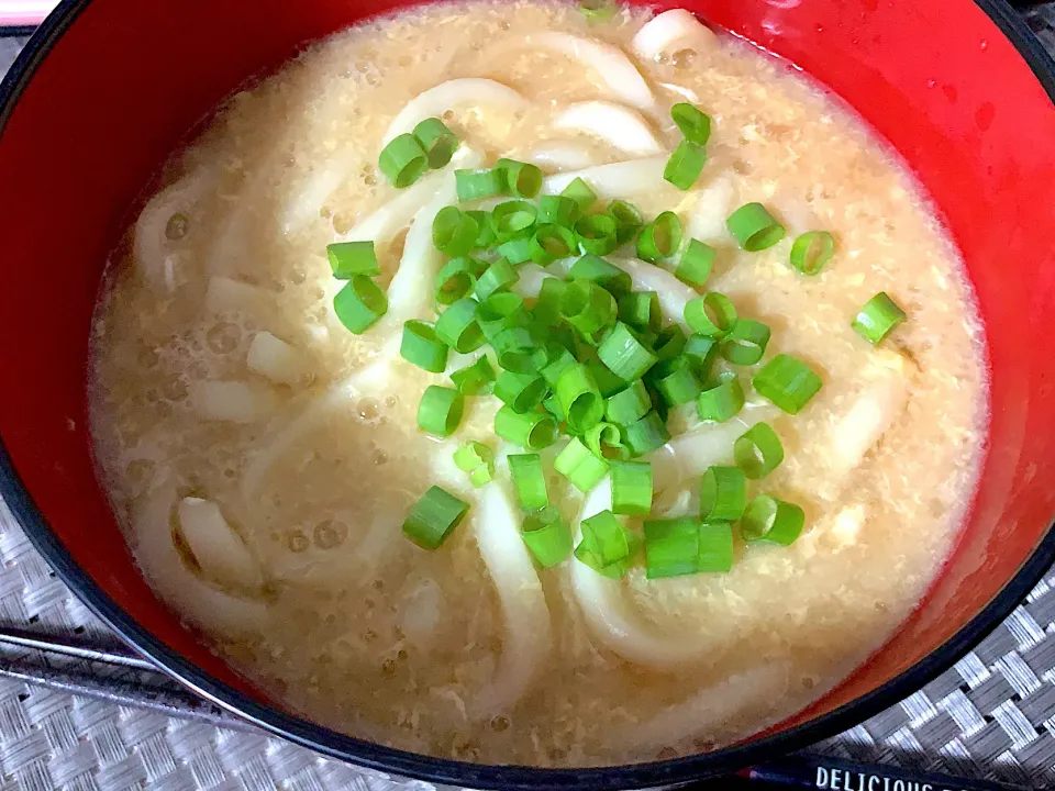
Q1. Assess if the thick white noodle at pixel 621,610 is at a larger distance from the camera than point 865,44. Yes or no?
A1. No.

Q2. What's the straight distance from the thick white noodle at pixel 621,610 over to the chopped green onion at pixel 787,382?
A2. 2.0 in.

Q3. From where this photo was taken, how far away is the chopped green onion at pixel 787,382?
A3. 10.0 in.

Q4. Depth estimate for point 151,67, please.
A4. 10.7 in.

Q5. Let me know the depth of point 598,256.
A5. 10.3 in.

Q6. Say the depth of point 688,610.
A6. 9.6 in.

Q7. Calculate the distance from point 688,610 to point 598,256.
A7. 2.6 in.

